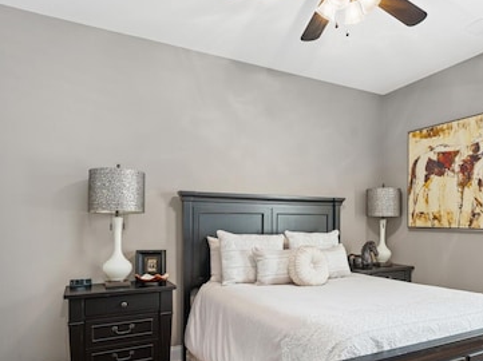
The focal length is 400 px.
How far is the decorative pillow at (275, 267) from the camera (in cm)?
316.4
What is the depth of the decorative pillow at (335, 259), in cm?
355.5
